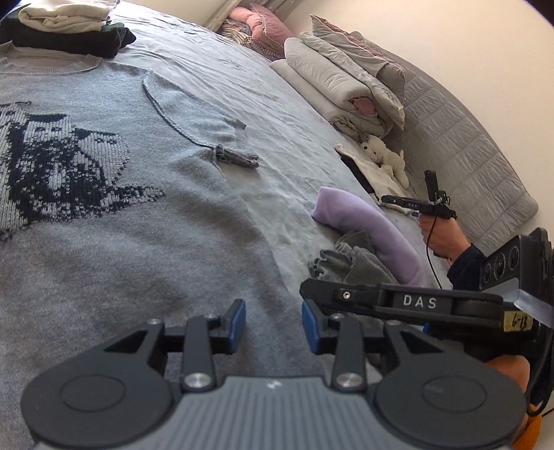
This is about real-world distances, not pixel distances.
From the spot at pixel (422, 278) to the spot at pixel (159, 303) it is 380 mm.
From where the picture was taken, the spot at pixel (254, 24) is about 1496 mm away.
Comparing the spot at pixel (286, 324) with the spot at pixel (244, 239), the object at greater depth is the spot at pixel (244, 239).
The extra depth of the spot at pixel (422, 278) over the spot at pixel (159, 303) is 223 mm.
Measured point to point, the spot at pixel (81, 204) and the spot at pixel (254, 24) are 2185 mm apart.
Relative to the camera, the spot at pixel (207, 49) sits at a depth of 686 mm.
